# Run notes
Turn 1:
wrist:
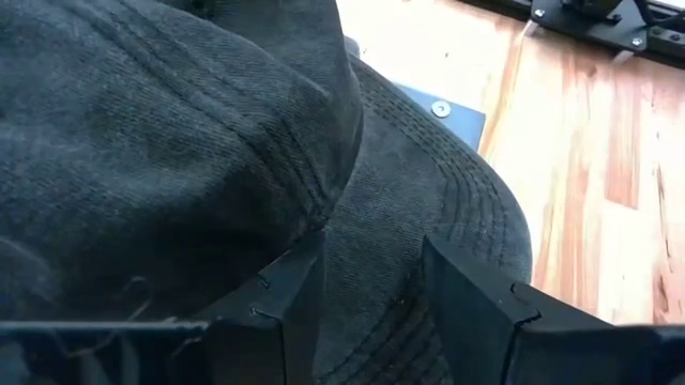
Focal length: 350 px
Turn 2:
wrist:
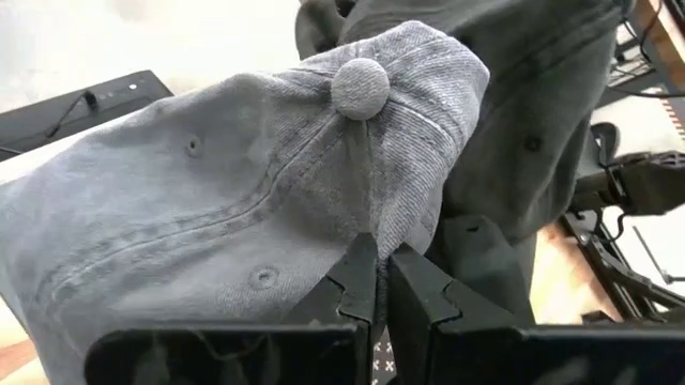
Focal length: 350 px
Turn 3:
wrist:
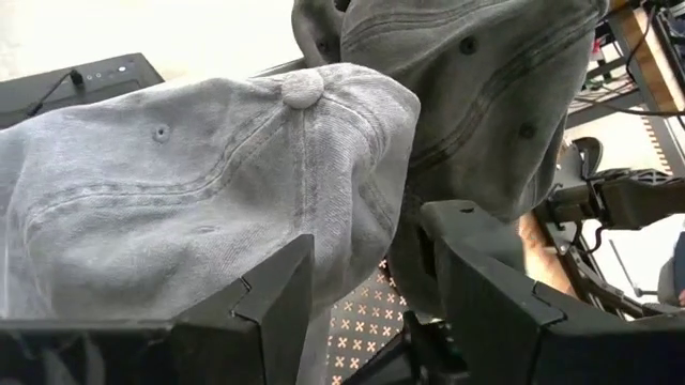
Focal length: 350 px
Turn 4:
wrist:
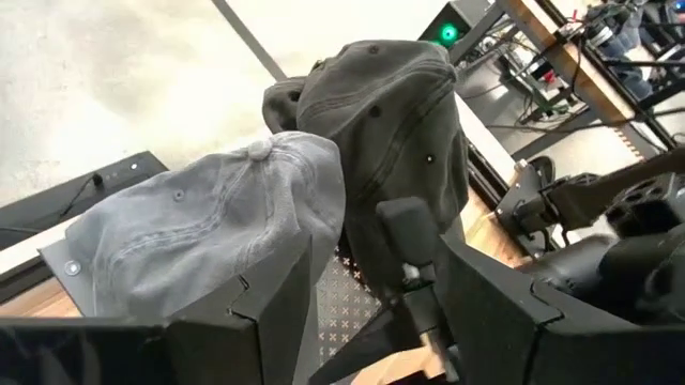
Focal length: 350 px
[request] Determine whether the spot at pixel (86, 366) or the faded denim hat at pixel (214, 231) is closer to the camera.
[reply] spot at pixel (86, 366)
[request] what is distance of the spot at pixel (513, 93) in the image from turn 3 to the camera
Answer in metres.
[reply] 0.187
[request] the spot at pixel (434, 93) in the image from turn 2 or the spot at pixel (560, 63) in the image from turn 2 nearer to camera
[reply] spot at pixel (434, 93) in the image from turn 2
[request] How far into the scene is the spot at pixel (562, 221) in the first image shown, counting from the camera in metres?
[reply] 0.318
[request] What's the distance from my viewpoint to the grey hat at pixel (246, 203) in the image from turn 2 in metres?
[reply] 0.128
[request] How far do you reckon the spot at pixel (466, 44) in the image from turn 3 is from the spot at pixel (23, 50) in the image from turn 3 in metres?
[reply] 1.274
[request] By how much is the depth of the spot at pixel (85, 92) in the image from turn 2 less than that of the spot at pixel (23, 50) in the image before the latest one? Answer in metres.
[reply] 0.364
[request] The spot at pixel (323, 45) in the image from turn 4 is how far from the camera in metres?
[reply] 2.019
